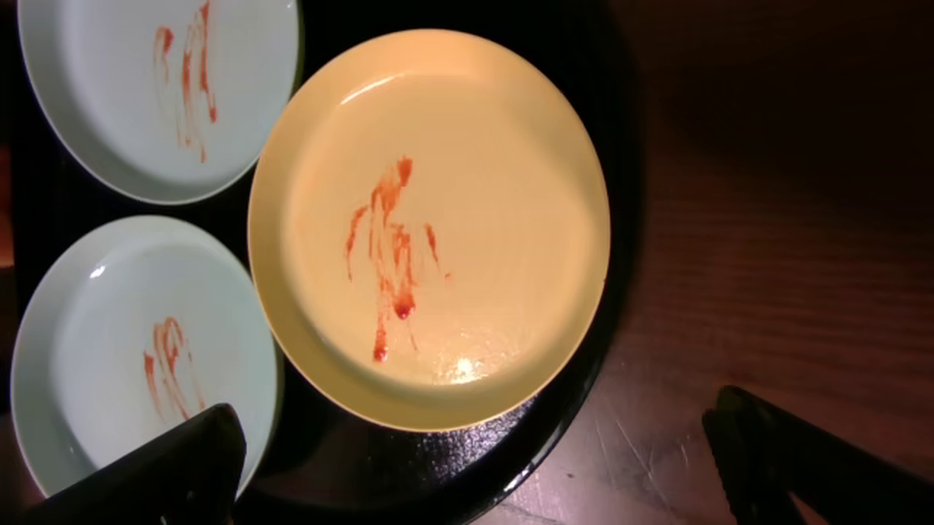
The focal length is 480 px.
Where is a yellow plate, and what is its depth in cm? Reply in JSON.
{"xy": [429, 209], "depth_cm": 22.8}
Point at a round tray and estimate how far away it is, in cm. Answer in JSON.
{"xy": [352, 471], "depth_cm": 25.2}
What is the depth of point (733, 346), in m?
0.19
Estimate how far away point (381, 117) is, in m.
0.23
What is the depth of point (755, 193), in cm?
18.9
